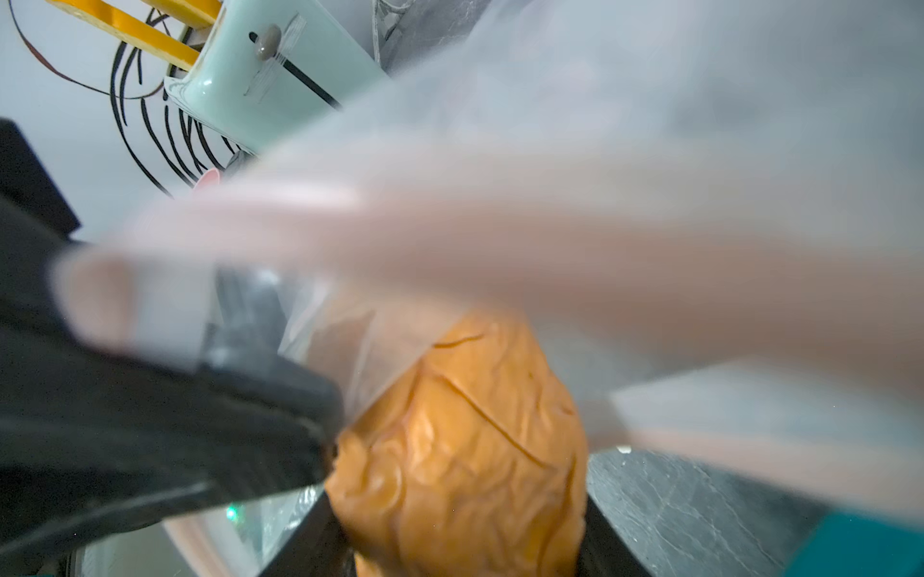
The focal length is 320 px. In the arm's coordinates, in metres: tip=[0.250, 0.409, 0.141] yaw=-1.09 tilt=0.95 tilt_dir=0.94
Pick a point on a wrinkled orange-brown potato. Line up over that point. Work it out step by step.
Wrinkled orange-brown potato: at (457, 489)
Spot straight below the gripper: (455, 471)
Error right in the image: about 0.023 m
Error up in the image: about 0.003 m
Image right, in the arm's axes = (cos(yaw), sin(yaw)) = (cos(-1.09), sin(-1.09)) = (0.462, -0.887)
Image up, in the arm's axes = (-sin(yaw), cos(yaw)) = (0.887, 0.462)
Move = error right * image right + error up * image up = 0.023 * (0.462, -0.887) + 0.003 * (0.887, 0.462) = (0.013, -0.019) m
New position = tip + move = (0.250, 0.409) + (0.013, -0.019) = (0.263, 0.390) m
Length of the move = sqrt(0.013^2 + (-0.019)^2) = 0.023 m
Already lined up (within 0.02 m)? 0.023 >= 0.02, so no
